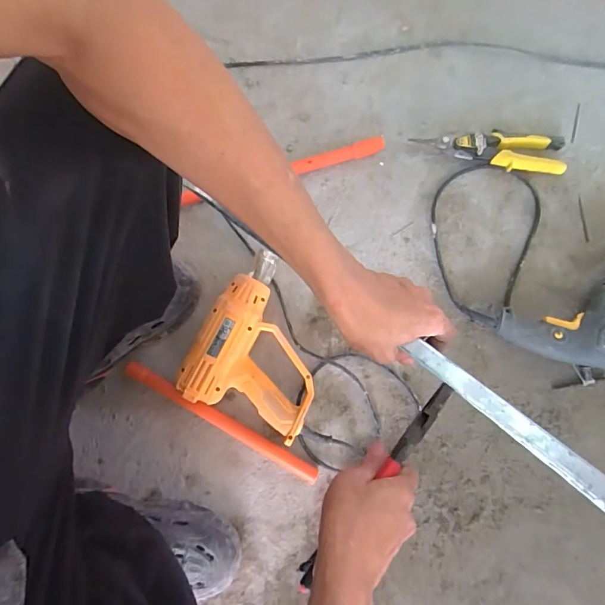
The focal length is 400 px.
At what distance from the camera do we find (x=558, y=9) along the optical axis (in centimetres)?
72.5

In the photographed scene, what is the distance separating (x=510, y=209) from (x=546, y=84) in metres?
0.264

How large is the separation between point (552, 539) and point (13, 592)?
645 millimetres

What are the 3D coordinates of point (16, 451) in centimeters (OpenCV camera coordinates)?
(-18.9, 9.9, 26.2)

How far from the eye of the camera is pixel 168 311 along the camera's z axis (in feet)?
1.963

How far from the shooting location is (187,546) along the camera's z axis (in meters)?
0.520

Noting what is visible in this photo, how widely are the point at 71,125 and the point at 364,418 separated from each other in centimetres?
50.4

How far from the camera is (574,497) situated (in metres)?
0.573

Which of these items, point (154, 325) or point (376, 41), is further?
point (376, 41)

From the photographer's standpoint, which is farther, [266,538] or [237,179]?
[266,538]

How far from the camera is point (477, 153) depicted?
656 mm

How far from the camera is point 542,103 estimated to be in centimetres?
70.3

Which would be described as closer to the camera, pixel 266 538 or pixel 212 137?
pixel 212 137

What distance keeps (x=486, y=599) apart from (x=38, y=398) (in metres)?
0.624

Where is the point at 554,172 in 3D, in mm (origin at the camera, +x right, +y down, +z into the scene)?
(417, -215, 657)

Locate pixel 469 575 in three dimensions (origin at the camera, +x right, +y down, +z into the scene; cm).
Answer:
(23.5, 38.3, 55.7)

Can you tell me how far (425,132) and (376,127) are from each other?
0.284 ft

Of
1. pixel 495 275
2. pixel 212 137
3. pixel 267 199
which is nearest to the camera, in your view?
pixel 212 137

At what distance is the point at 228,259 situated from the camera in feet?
2.108

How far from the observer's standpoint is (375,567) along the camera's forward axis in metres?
0.283

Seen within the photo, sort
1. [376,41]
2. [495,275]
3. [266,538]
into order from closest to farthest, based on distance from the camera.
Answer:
[266,538] → [495,275] → [376,41]

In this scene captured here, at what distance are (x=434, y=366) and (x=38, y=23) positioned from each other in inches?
13.77

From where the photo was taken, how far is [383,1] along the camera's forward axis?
73.5 centimetres
